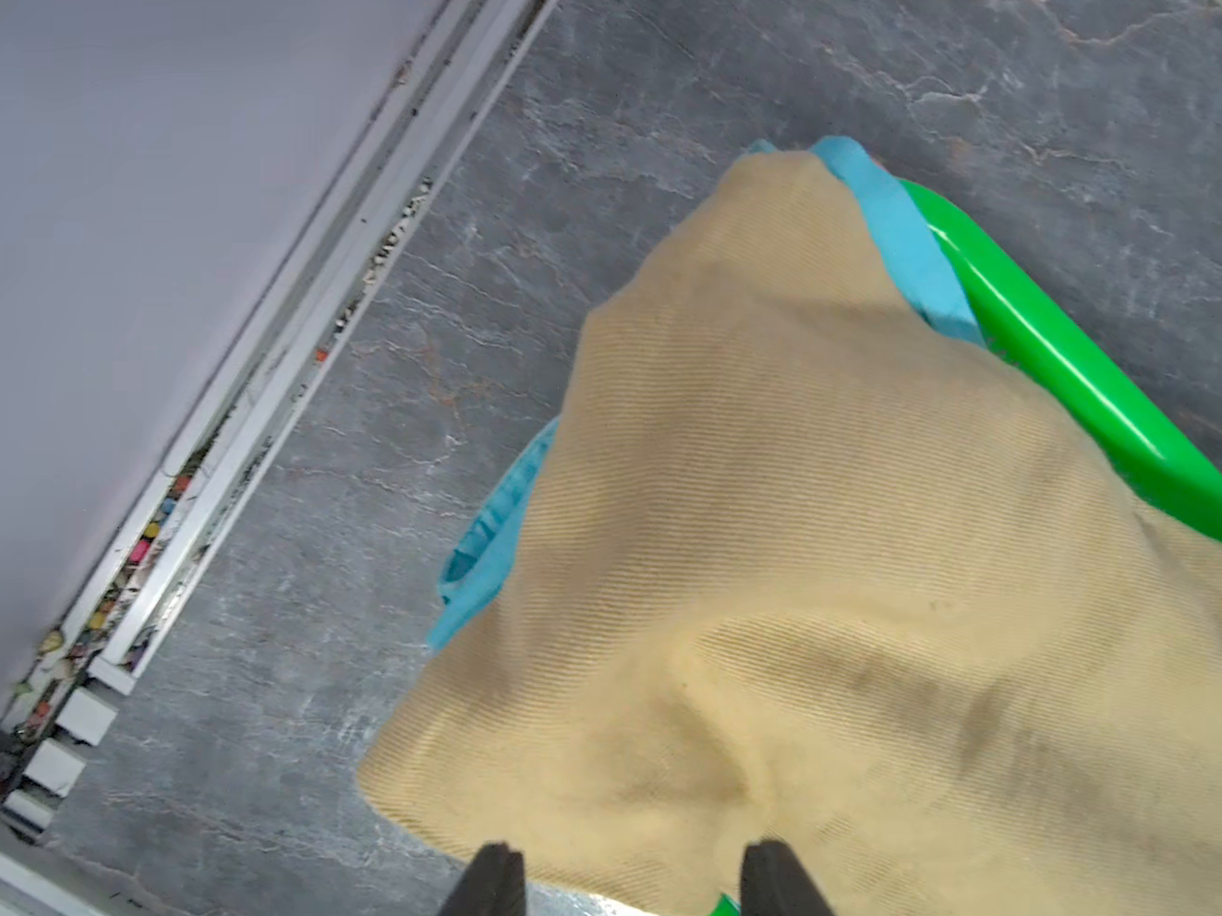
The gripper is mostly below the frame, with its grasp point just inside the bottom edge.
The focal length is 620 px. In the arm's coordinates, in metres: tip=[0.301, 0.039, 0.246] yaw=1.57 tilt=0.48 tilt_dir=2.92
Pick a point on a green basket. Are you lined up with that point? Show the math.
Green basket: pixel (1036, 340)
Going straight down, the gripper lands at: (589, 728)
Error right in the image ≈ 0.176 m
Error up in the image ≈ 0.115 m
Image right, in the arm's axes = (cos(yaw), sin(yaw)) = (cos(1.57), sin(1.57)) = (0.001, 1.000)
Image up, in the arm's axes = (-sin(yaw), cos(yaw)) = (-1.000, 0.001)
Move = error right × image right + error up × image up = 0.176 × (0.001, 1.000) + 0.115 × (-1.000, 0.001) = (-0.115, 0.176) m
Goal = tip + move = (0.301, 0.039) + (-0.115, 0.176) = (0.186, 0.215) m
Distance to move = √((-0.115)² + 0.176²) = 0.210 m
Lined up (within 0.02 m)? 0.210 ≥ 0.02, so no
